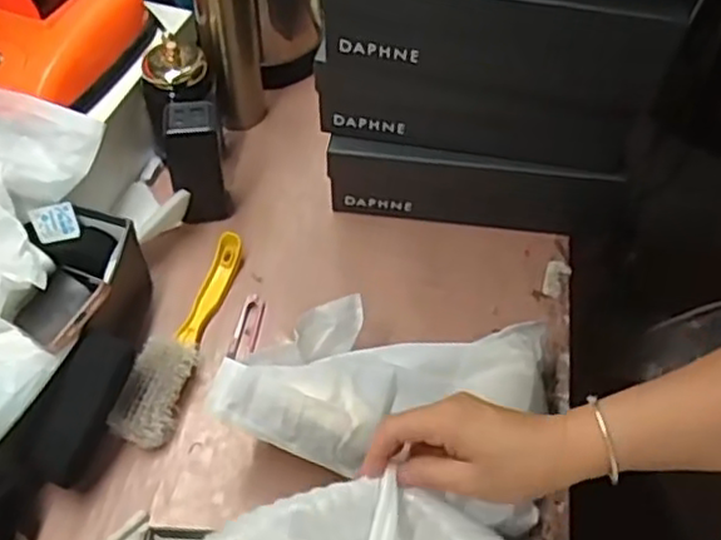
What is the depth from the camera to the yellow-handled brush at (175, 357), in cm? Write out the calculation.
Edges: (228, 231), (133, 446)
True span across the view ≈ 22.8 cm
Apparent span = √((228 − 133)² + (446 − 231)²) = 235 px
Focal length ≈ 770 px
Depth = focal length × true span ÷ apparent span = 770 × 22.8 ÷ 235 = 74.7 cm
